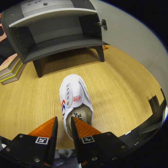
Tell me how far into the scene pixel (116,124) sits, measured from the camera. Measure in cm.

17.2 centimeters.

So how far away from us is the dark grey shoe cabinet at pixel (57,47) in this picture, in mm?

253 millimeters.

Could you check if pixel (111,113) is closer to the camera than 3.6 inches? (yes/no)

No.

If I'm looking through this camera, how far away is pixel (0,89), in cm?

26.3 centimeters.

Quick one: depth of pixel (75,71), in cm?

31.9 centimeters.

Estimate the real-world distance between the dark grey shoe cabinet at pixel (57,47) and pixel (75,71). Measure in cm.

13.9 centimeters.

